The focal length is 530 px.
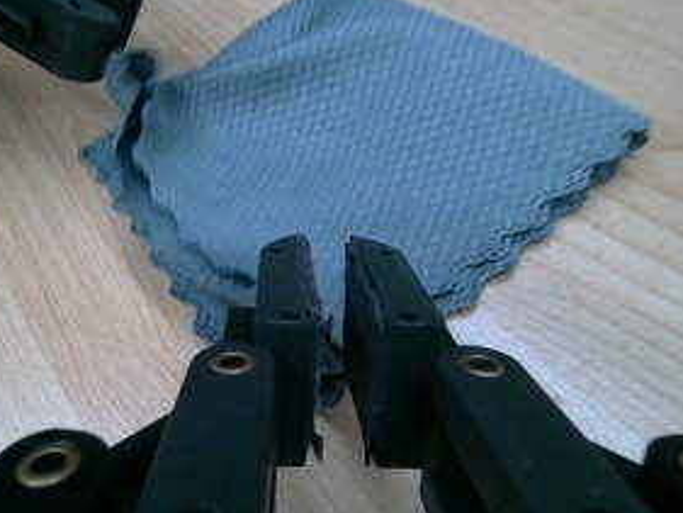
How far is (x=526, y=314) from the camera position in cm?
12.9

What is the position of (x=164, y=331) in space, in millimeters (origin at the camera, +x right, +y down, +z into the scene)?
(-46, 19, 131)

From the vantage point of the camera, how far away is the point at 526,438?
0.187 ft

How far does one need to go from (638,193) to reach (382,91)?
0.07 m

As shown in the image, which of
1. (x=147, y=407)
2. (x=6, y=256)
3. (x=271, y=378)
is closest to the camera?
(x=271, y=378)

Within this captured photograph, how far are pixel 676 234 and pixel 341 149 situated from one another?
8.8cm

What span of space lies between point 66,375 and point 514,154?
0.433 feet

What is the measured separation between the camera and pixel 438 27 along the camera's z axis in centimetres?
17.0

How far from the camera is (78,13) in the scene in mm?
129

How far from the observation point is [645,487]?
6.0 cm

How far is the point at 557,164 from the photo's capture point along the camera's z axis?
14.8 cm

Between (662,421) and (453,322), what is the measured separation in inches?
1.77

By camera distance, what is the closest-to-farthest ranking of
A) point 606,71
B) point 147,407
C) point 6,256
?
point 147,407, point 6,256, point 606,71

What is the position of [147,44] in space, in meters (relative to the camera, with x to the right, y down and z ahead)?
(-0.078, -0.084, 0.204)

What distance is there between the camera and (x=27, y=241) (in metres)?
0.15

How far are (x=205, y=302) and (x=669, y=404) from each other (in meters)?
0.10

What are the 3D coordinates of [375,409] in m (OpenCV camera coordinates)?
(0.005, 0.022, 0.075)

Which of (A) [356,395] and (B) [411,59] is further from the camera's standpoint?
(B) [411,59]

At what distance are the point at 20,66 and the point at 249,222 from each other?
14.4 centimetres

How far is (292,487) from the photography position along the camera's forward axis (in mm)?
109

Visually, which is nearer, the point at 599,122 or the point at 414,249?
the point at 414,249

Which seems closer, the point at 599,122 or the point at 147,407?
the point at 147,407

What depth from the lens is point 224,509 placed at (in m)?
0.05
